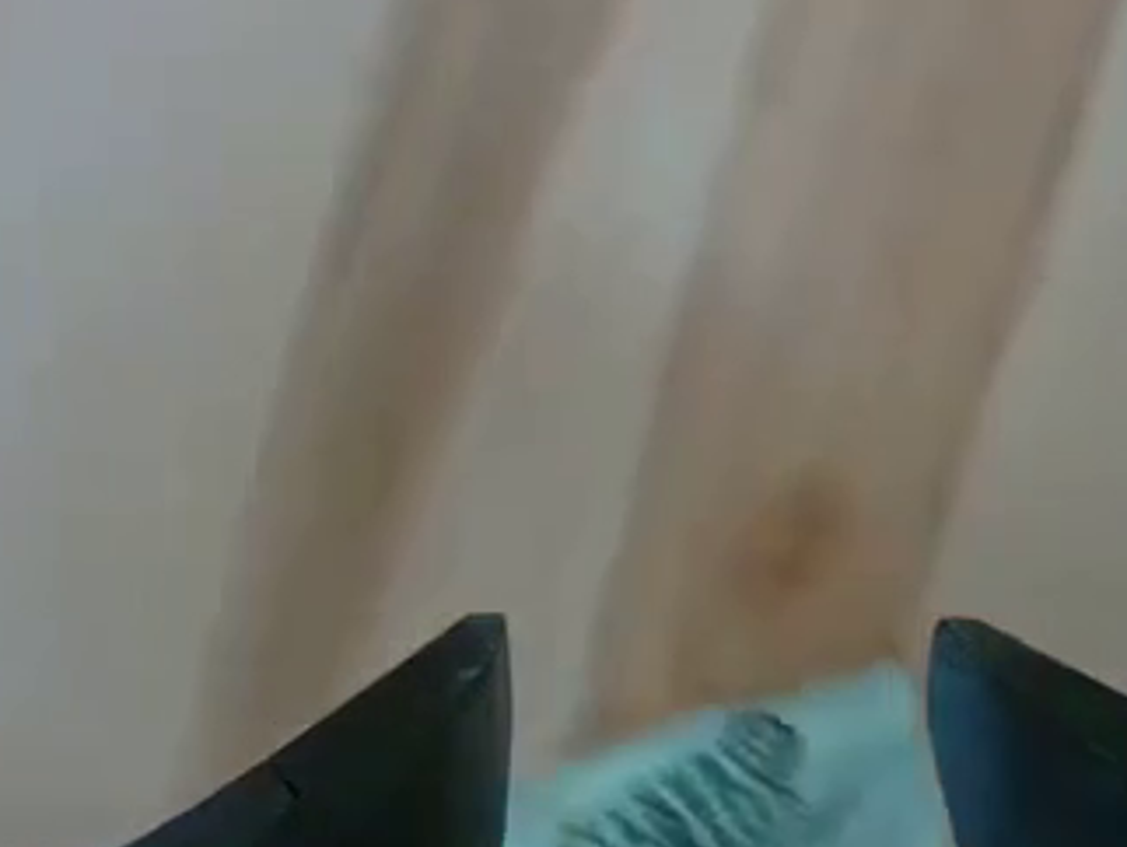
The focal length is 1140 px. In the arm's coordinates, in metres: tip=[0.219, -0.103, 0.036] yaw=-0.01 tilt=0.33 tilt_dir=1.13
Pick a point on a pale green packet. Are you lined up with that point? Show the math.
Pale green packet: at (694, 841)
Going straight down, the gripper lands at: (663, 603)
Error right in the image ≈ 0.003 m
Error up in the image ≈ -0.030 m
Image right, in the arm's axes = (cos(yaw), sin(yaw)) = (cos(-0.01), sin(-0.01)) = (1.000, -0.010)
Image up, in the arm's axes = (-sin(yaw), cos(yaw)) = (0.010, 1.000)
Move = error right × image right + error up × image up = 0.003 × (1.000, -0.010) + (-0.030) × (0.010, 1.000) = (0.003, -0.030) m
Target = tip + move = (0.219, -0.103) + (0.003, -0.030) = (0.222, -0.133) m
Length of the move = √(0.003² + (-0.030)²) = 0.030 m
Lined up (within 0.02 m)? 0.030 ≥ 0.02, so no
